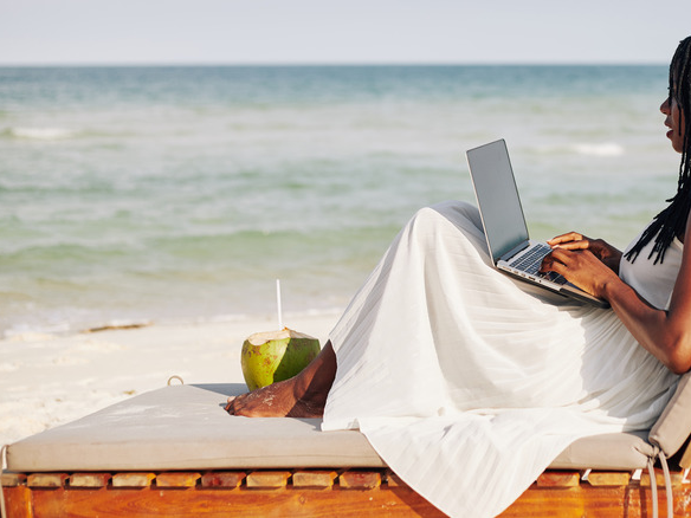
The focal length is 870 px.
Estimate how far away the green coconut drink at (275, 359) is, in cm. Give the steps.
Opposite edges: (240, 366), (319, 341)
True span ≈ 28.9 cm
Span in the image = √((319 − 240)² + (366 − 341)²) = 83 px
Distance from the camera = focal length × true span / span in the image = 870 × 28.9 / 83 = 302.9 cm
